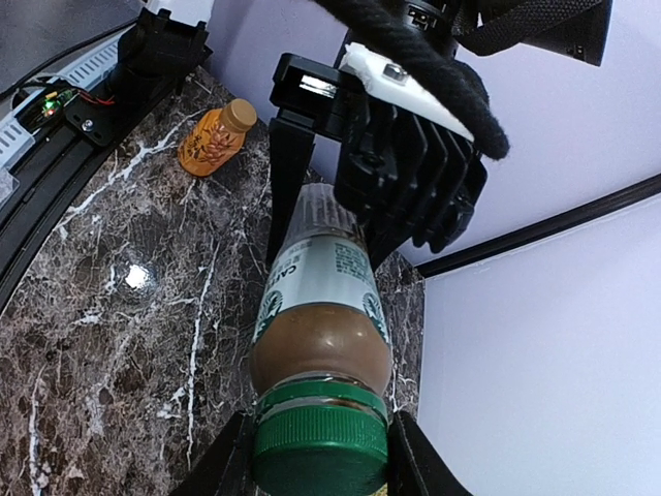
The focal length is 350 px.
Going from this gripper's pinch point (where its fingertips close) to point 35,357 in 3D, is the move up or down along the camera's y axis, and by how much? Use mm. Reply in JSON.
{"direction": "down", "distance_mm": 47}

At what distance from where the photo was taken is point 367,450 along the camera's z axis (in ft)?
0.250

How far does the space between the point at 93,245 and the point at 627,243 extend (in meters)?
0.906

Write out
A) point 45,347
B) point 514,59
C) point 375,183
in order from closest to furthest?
point 375,183 → point 45,347 → point 514,59

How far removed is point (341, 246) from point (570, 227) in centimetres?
77.3

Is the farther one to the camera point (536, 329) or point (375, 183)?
point (536, 329)

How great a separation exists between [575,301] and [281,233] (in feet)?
2.239

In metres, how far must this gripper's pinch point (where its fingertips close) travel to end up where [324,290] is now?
0.044

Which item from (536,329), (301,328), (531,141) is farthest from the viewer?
(536,329)

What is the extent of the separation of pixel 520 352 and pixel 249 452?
0.693 m

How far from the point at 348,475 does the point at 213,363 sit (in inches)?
13.49

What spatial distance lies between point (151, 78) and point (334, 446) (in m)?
0.422

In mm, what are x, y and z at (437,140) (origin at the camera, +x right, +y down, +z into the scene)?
(27, -25, 76)

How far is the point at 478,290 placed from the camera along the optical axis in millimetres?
772

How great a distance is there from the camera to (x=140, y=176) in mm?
387

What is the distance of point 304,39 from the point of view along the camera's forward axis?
0.512 metres

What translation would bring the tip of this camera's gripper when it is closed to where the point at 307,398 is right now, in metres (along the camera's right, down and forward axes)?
(-0.004, -0.014, -0.008)

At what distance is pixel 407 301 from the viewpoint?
76.8 cm

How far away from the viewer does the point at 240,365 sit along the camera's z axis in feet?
1.350

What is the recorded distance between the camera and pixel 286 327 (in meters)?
0.106

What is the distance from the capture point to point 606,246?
1.905 ft

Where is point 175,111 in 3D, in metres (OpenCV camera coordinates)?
(-0.210, -0.198, 0.454)

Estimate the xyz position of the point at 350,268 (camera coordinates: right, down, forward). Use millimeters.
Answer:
(11, 7, 130)

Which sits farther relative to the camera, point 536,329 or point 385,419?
point 536,329

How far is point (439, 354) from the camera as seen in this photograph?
2.445 feet

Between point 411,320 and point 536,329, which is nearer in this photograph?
point 536,329

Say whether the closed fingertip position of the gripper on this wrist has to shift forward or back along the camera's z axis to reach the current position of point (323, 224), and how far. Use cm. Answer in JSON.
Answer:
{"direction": "forward", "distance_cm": 6.2}
